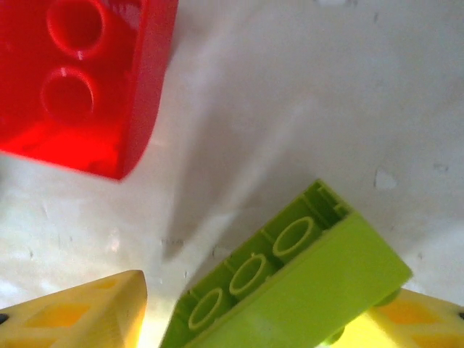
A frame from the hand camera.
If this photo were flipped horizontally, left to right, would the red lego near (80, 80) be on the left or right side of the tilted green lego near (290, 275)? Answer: right
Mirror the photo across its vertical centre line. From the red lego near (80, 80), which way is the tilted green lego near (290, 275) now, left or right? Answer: left
